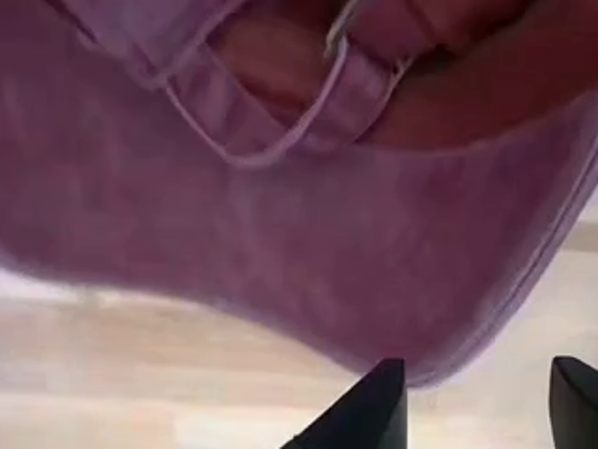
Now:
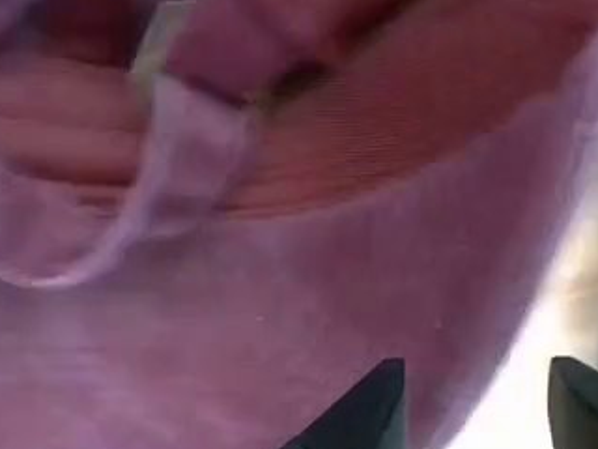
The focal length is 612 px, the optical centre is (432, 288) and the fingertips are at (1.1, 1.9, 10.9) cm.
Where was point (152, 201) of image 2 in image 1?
[314, 121]
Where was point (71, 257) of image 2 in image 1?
[258, 149]
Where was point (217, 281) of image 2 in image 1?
[350, 197]
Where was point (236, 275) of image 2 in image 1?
[360, 192]
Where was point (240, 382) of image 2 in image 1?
[343, 271]
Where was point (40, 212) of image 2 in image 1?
[247, 115]
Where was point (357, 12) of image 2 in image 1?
[482, 15]
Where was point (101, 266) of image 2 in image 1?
[273, 159]
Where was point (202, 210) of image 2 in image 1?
[349, 139]
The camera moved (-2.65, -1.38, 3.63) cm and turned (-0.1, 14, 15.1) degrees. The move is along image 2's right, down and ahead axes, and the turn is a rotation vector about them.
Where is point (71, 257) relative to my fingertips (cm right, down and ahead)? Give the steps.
Match in image 1: (258, 149)
Lens distortion: small
Corrected for the turn = (258, 149) rotated by (0.1, -14, -15.1) degrees = (46, 209)
Parallax in y = 209 - 257 = -48 px
Pixels from centre = 209 - 288 = -79 px
Depth = (focal length * move down - pixels from centre * move ahead) / parallax = (612 * (-1.38) - (-79) * 3.63) / (-48) = (-844.56 - (-286.77)) / (-48) = -557.79 / (-48) = 11.6 cm
Right of the camera = (x - centre x) * depth / focal length = (71 - 432) * 11.6 / 612 = -6.8 cm
Down from the camera = (y - centre y) * depth / focal length = (257 - 288) * 11.6 / 612 = -0.6 cm
From the fingertips = (right, down, depth) - fingertips = (-6.8, -0.6, 11.6) - (1.1, 1.9, 10.9) = (-7.9, -2.5, 0.7) cm
Would closing now pinch that exact spot? no
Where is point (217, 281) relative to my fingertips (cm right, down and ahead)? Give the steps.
Match in image 1: (350, 197)
Lens distortion: small
Corrected for the turn = (350, 197) rotated by (0.1, -14, -15.1) degrees = (168, 236)
Parallax in x = 168 - 217 = -49 px
Pixels from centre = 168 - 432 = -264 px
Depth = (focal length * move right - pixels from centre * move ahead) / parallax = (612 * (-2.65) - (-264) * 3.63) / (-49) = (-1621.8 - (-958.32)) / (-49) = -663.48 / (-49) = 13.5 cm
Right of the camera = (x - centre x) * depth / focal length = (217 - 432) * 13.5 / 612 = -4.7 cm
Down from the camera = (y - centre y) * depth / focal length = (281 - 288) * 13.5 / 612 = -0.2 cm
From the fingertips = (right, down, depth) - fingertips = (-4.7, -0.2, 13.5) - (1.1, 1.9, 10.9) = (-5.8, -2.1, 2.6) cm
Would closing now pinch that exact spot? no
